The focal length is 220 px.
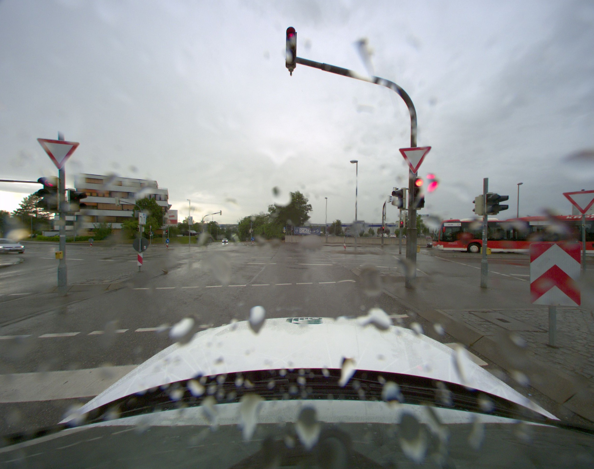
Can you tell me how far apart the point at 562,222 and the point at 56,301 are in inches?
1242

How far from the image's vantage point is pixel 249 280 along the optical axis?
745cm

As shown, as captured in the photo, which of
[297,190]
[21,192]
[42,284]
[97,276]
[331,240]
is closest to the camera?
[21,192]

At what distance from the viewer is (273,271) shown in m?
9.41

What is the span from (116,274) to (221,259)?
6798 millimetres

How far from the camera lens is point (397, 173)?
646 cm

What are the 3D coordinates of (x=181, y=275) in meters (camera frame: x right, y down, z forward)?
(-4.89, 1.68, 9.05)

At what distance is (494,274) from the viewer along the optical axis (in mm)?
2974

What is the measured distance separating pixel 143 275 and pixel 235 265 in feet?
12.6

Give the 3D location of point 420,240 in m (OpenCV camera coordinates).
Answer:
(17.29, 1.00, 32.12)

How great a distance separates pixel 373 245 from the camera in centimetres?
3154

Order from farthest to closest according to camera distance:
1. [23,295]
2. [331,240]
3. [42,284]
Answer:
[331,240], [42,284], [23,295]

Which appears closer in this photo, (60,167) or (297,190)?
(60,167)

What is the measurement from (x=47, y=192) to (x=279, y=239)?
168ft

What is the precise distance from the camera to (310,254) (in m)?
17.1

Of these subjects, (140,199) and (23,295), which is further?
(140,199)

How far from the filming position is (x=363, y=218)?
64.5ft

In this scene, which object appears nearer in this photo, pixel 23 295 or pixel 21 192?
pixel 21 192

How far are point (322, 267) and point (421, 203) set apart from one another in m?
5.21

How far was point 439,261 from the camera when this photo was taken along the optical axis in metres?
13.1

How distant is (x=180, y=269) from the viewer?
31.8 feet

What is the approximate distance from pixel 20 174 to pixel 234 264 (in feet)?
26.2

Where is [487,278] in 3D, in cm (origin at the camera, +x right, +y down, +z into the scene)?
(249, 60, 298)
